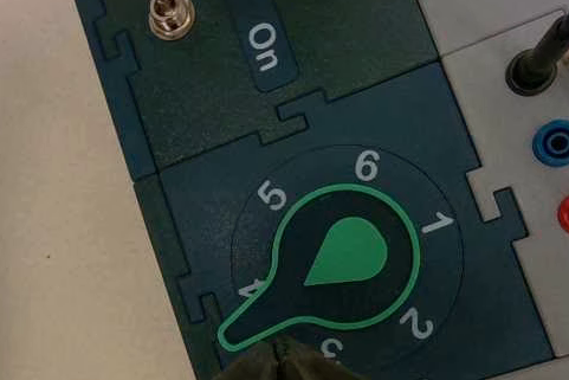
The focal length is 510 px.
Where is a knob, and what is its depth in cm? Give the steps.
Position in the image: (344, 268)
Opposite edges: (272, 252), (386, 318)
Size in the image = sqrt((386 - 272)**2 + (318 - 252)**2) = 132 px
Physical size ~ 3.7 cm
Depth = focal length * physical size / size in the image = 510 * 3.7 / 132 = 14.3 cm
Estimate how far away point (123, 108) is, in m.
0.178
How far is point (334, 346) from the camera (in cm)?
16.2
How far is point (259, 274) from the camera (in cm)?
16.6
